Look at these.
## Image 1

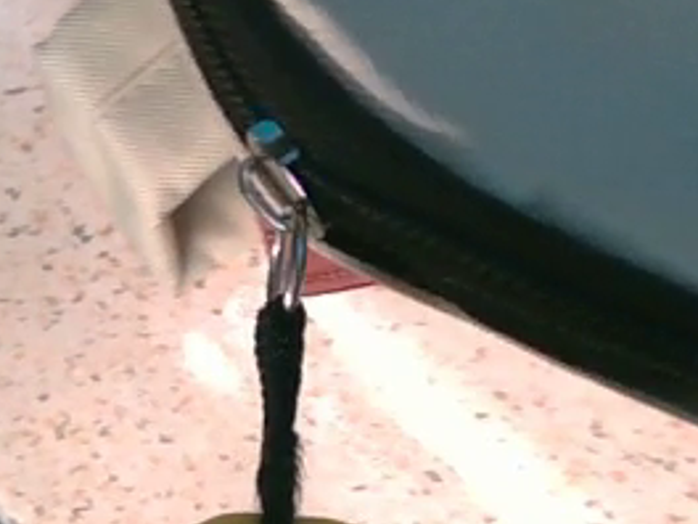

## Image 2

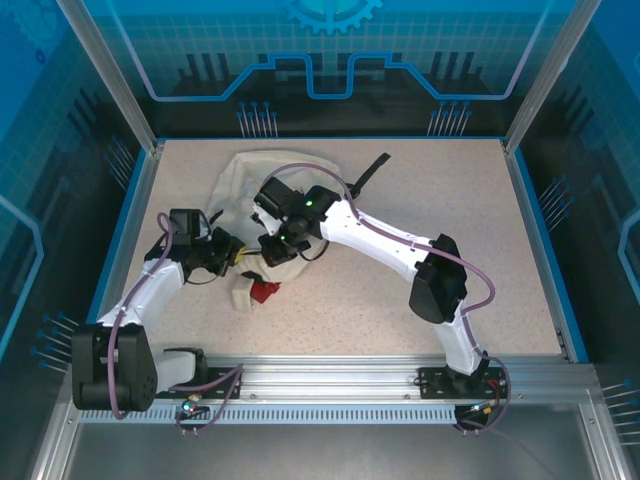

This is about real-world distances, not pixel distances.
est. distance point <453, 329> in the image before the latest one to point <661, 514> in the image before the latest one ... 61 mm.
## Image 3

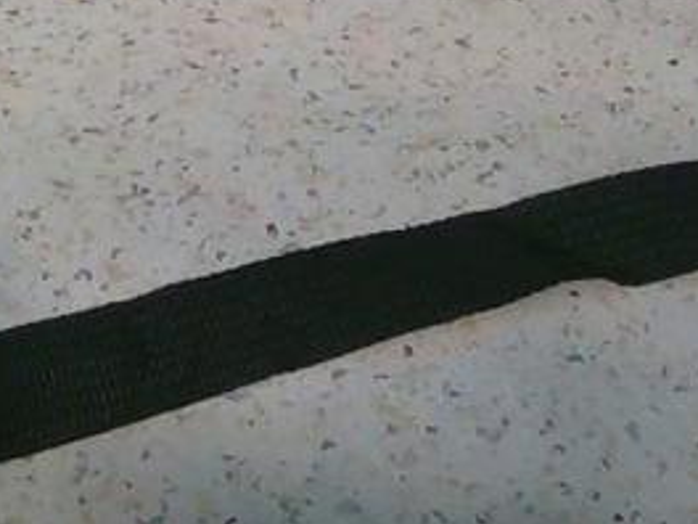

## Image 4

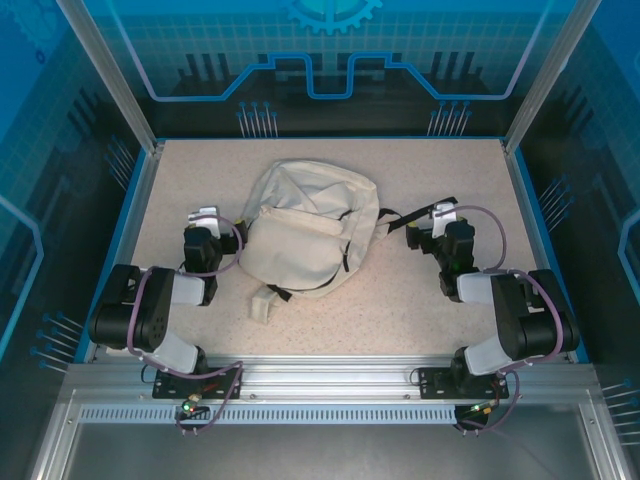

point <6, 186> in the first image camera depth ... 280 mm.
